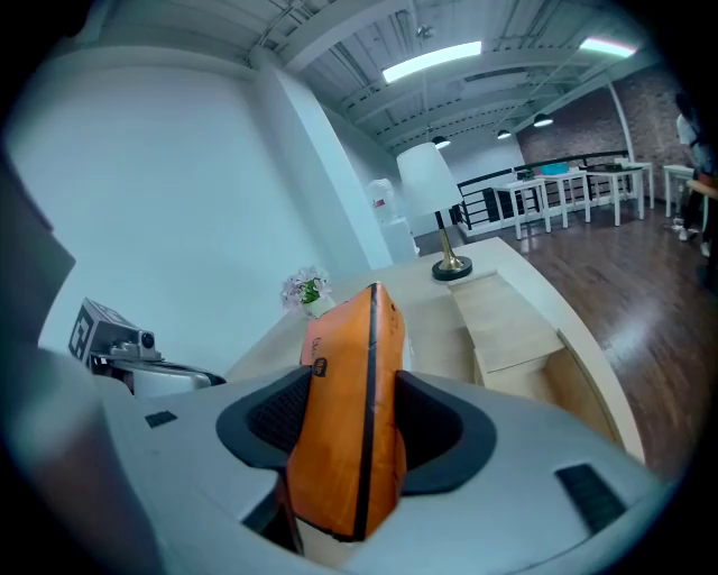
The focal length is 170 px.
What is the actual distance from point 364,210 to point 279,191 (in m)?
0.695

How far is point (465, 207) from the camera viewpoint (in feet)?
8.383

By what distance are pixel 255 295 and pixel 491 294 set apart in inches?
33.55

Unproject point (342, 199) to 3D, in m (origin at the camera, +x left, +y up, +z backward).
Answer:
(0.079, 0.591, -1.101)

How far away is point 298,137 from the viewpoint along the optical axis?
0.923 meters

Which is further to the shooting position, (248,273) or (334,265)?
(334,265)

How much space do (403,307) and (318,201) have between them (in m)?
1.000

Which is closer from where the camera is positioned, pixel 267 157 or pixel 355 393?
pixel 355 393

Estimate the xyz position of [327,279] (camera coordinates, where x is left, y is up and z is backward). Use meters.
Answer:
(0.100, 0.020, -0.618)

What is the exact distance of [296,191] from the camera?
1086 millimetres

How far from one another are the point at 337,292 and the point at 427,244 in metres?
3.294

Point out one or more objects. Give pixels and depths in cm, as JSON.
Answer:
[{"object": "tissue pack", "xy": [342, 336], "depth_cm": 10.2}]

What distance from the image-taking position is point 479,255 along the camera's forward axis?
1.653ft

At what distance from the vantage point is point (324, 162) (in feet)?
3.300

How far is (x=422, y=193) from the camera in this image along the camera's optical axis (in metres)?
0.385

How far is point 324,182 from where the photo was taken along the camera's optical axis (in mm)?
1037

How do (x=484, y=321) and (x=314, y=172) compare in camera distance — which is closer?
(x=484, y=321)

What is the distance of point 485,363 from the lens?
0.153 meters
